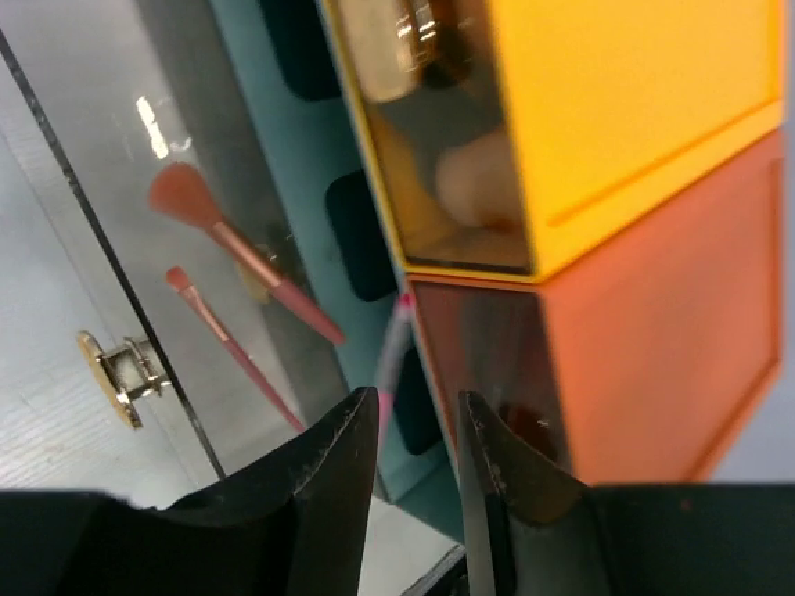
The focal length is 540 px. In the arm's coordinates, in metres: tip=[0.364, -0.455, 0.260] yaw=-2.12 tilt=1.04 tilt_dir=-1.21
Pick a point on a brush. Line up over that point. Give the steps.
Brush: pixel (180, 194)
Where the gripper would land: (141, 327)
Gap right in the picture ≈ -0.010 m (as if seen from straight overhead; perspective puts the point's pixel right of the landing spot)
Gap up in the picture ≈ 0.064 m
Picture right, in the arm's axes = (cos(yaw), sin(yaw)) = (cos(-2.12), sin(-2.12)) = (-0.522, -0.853)
Picture up, in the arm's axes = (-sin(yaw), cos(yaw)) = (0.853, -0.522)
Move = gap right × picture right + gap up × picture up = -0.010 × (-0.522, -0.853) + 0.064 × (0.853, -0.522) = (0.060, -0.025) m
Target = tip + move = (0.364, -0.455) + (0.060, -0.025) = (0.424, -0.480) m
Length of the move = √(0.060² + (-0.025)²) = 0.065 m
Already lined up (within 0.02 m)? 0.065 ≥ 0.02, so no
